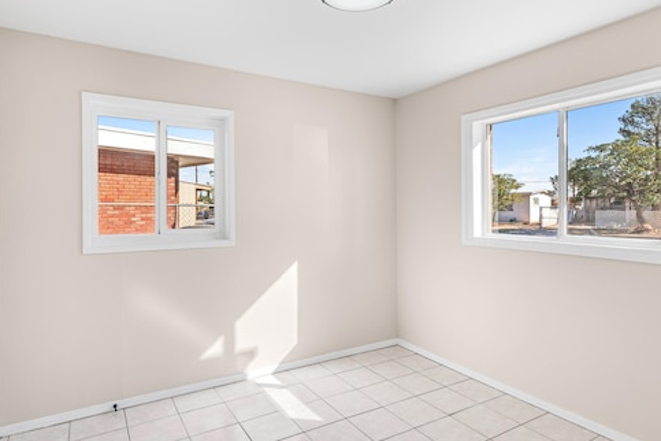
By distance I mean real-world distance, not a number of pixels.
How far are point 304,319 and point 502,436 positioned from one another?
179 cm

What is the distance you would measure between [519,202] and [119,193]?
122 inches

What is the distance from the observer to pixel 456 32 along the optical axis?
2633mm

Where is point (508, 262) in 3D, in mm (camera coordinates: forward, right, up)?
(3200, 1386, -323)

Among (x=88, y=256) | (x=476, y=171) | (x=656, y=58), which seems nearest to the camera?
(x=656, y=58)

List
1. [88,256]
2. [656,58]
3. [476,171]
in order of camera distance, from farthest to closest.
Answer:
[476,171]
[88,256]
[656,58]

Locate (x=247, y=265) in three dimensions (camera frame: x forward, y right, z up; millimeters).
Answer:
(3398, -706, -371)

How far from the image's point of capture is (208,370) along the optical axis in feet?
10.6

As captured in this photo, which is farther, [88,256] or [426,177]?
[426,177]

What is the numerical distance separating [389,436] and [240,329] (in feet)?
4.71

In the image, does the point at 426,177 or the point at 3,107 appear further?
the point at 426,177

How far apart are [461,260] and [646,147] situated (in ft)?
5.07

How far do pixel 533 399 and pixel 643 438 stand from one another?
0.68 m

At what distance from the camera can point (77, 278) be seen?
107 inches

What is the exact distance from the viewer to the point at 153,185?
3.08 metres

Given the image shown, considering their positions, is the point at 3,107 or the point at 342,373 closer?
the point at 3,107

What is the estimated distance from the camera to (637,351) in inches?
97.2

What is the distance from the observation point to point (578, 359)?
2759mm

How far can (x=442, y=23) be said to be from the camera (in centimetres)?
252

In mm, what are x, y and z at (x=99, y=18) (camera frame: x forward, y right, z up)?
(2376, -1400, 1222)

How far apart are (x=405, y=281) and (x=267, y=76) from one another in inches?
94.5

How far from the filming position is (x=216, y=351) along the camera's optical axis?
326 cm

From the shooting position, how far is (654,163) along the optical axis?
2.48 metres
